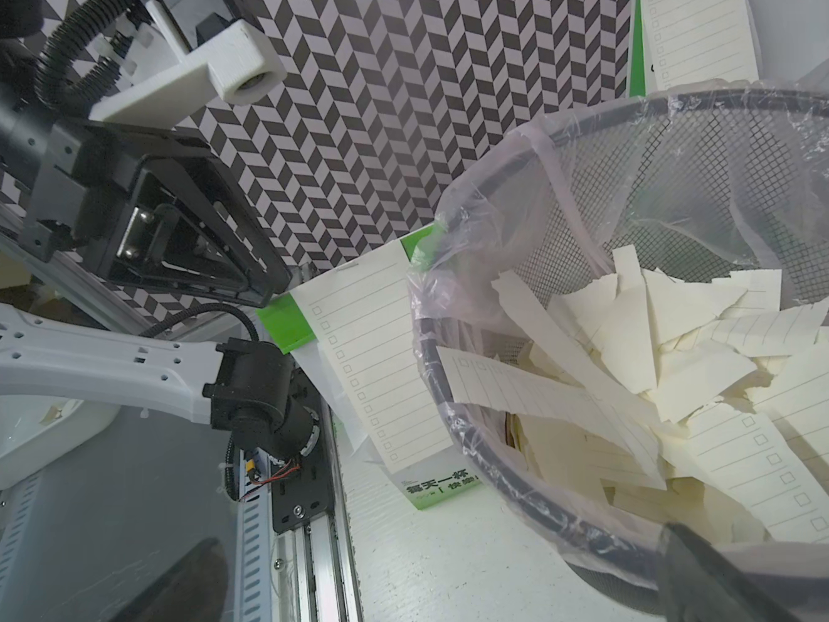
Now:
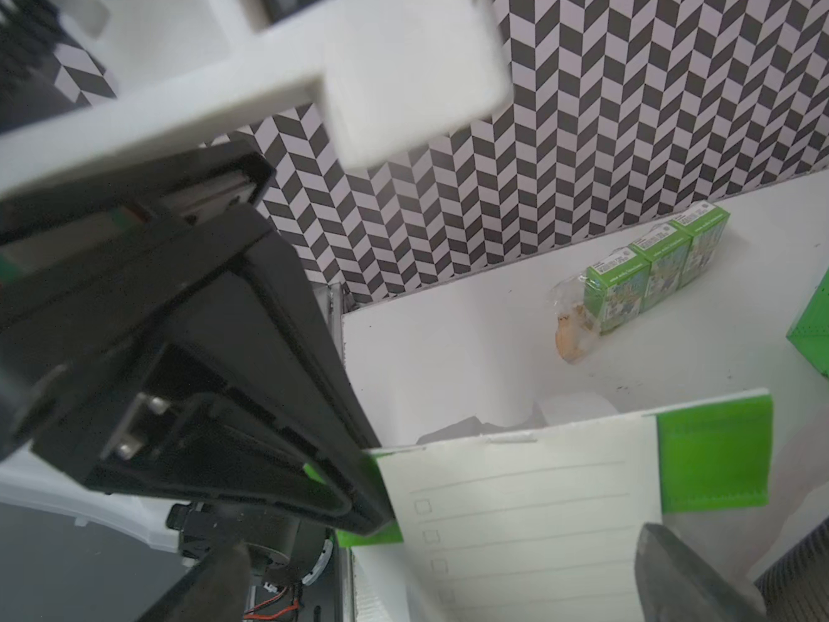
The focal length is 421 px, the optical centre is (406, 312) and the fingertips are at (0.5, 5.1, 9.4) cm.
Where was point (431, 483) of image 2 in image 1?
[318, 297]
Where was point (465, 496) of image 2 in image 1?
[334, 300]
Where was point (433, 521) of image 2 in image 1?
[324, 316]
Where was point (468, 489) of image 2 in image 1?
[335, 296]
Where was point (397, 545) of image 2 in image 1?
[312, 340]
